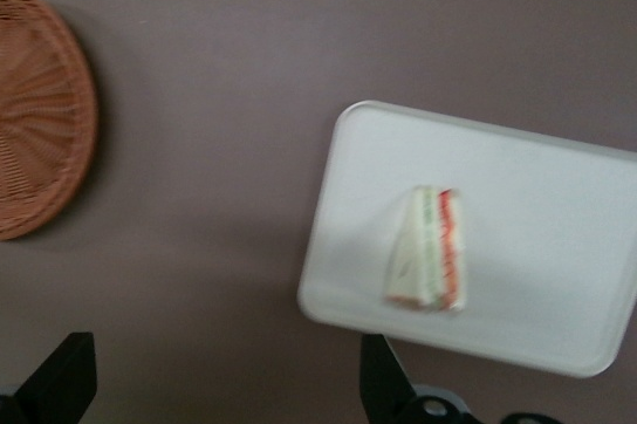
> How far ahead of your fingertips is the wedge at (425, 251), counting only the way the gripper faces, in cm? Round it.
33 centimeters
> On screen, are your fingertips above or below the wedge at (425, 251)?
below
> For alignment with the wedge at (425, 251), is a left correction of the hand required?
no
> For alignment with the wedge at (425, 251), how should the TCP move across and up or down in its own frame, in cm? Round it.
right by 19 centimeters; down by 6 centimeters
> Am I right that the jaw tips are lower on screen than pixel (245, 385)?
no
